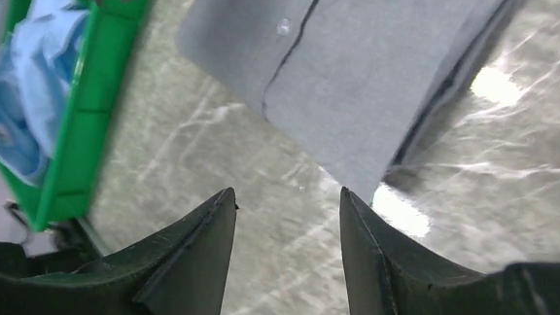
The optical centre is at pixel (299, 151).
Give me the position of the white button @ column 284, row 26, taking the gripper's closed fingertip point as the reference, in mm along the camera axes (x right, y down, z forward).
[-6, -110, 131]
